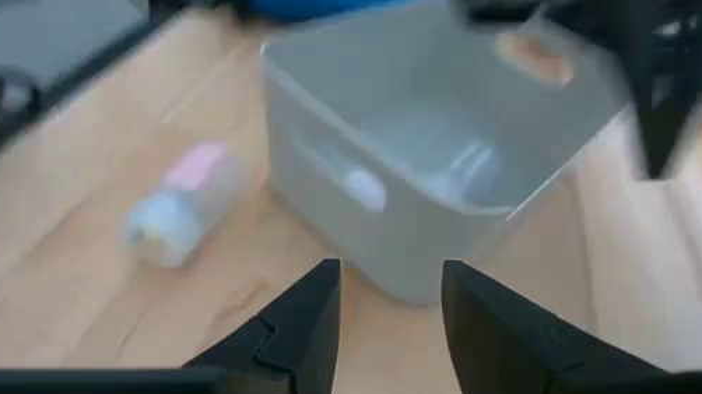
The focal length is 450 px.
At what distance from the camera does the point at <494, 120> appear? No need to be exact. 0.33m
At what distance from the camera does the point at <118, 200> appear? No need to be exact. 0.24m
At what distance from the camera does the point at <16, 115> appear? No need to be exact. 0.26m
At what distance from the camera does the point at <17, 78> appear? No need to be exact. 0.28m
At what distance from the camera does the point at <416, 76> appear? No need to be exact. 0.33m
At what distance from the camera does the point at <513, 376> appear? No need to be exact. 0.07m
For this image, determine the depth of the point at <126, 341>. No need to be exact. 0.19m
Estimate how far the point at <16, 115> lies from the point at <126, 341> in the physical scene. No need to be exact. 0.16m
